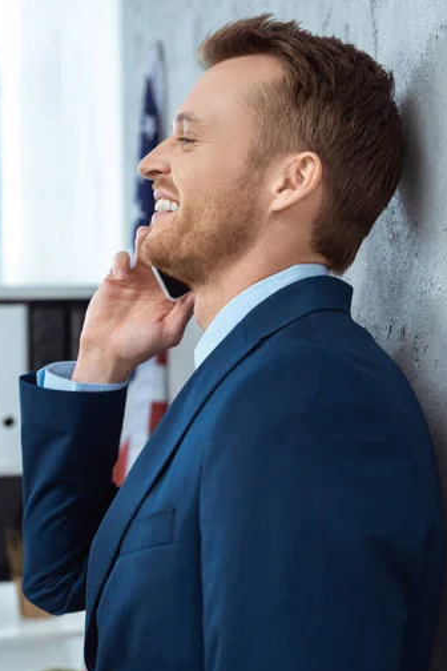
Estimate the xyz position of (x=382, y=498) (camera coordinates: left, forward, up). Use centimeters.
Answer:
(-12, 75, -13)

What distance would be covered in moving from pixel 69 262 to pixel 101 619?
3.17 meters

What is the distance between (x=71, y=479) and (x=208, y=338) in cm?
30

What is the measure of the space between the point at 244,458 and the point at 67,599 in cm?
55

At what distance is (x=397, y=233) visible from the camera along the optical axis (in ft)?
3.43

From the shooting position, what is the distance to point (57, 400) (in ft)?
3.81

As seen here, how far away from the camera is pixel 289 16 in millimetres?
1356

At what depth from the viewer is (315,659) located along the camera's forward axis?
706 mm

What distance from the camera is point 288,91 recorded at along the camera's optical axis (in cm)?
96

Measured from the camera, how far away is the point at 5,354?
232 cm

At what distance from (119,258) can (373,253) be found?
37 centimetres

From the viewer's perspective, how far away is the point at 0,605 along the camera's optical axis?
2.51 metres

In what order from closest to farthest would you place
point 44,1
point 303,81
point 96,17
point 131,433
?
point 303,81, point 131,433, point 96,17, point 44,1

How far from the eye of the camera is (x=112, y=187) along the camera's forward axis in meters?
3.16

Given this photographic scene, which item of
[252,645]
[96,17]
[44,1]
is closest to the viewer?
[252,645]

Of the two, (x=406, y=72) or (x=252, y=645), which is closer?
(x=252, y=645)

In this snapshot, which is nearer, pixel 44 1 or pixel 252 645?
pixel 252 645

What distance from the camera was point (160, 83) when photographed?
2.24 meters

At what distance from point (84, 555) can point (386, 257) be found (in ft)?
1.74

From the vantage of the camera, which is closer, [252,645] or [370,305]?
[252,645]

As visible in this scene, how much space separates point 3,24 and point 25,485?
4.14m

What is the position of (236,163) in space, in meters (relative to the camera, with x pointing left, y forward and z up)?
(-0.01, 0.97, 0.17)

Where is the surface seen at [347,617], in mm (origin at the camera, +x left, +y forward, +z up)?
(-93, 712, -210)
